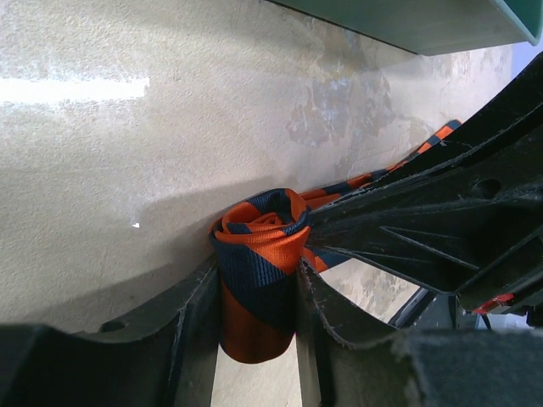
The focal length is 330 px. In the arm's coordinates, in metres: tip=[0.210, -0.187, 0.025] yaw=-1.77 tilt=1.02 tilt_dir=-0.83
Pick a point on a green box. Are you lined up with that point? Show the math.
Green box: pixel (427, 27)
Going straight down, the gripper lands at: (230, 253)
Offset right in the image ≈ 0.122 m
Offset up in the image ≈ 0.133 m
Image right, in the arm's axes = (cos(yaw), sin(yaw)) = (cos(-1.77), sin(-1.77)) = (-0.198, -0.980)
Image up, in the arm's axes = (-sin(yaw), cos(yaw)) = (0.980, -0.198)
Move = offset right × image right + offset up × image up = 0.122 × (-0.198, -0.980) + 0.133 × (0.980, -0.198) = (0.106, -0.146) m
New position = tip + move = (0.210, -0.187) + (0.106, -0.146) = (0.316, -0.333) m
Length of the move = √(0.106² + (-0.146)²) = 0.180 m
Lined up (within 0.02 m)? 0.180 ≥ 0.02, so no
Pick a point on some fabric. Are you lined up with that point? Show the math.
Fabric: pixel (259, 239)
Going straight down, the gripper lands at: (230, 253)
Offset right in the image ≈ -0.019 m (as if seen from straight overhead; perspective puts the point's pixel right of the landing spot)
Offset up in the image ≈ 0.015 m
Image right, in the arm's axes = (cos(yaw), sin(yaw)) = (cos(-1.77), sin(-1.77)) = (-0.198, -0.980)
Image up, in the arm's axes = (-sin(yaw), cos(yaw)) = (0.980, -0.198)
Move = offset right × image right + offset up × image up = -0.019 × (-0.198, -0.980) + 0.015 × (0.980, -0.198) = (0.018, 0.016) m
New position = tip + move = (0.210, -0.187) + (0.018, 0.016) = (0.228, -0.171) m
Length of the move = √(0.018² + 0.016²) = 0.024 m
Lined up (within 0.02 m)? 0.024 ≥ 0.02, so no
